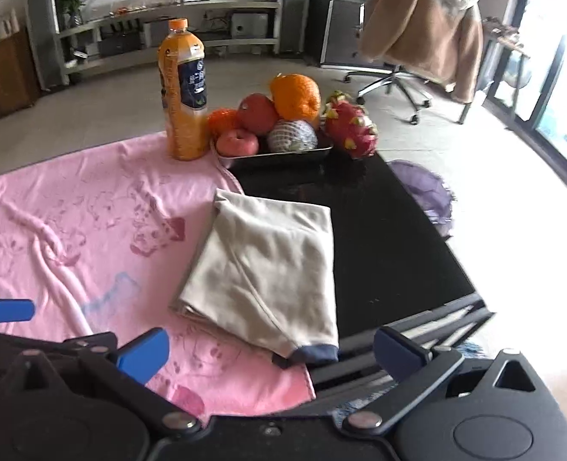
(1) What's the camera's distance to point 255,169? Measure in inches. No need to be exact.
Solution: 25 inches
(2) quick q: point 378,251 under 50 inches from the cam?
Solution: yes
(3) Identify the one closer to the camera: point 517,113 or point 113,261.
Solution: point 113,261
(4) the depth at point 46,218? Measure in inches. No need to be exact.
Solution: 20 inches
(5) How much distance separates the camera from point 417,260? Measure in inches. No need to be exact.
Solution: 20 inches
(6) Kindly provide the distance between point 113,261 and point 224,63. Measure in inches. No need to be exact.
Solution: 85 inches
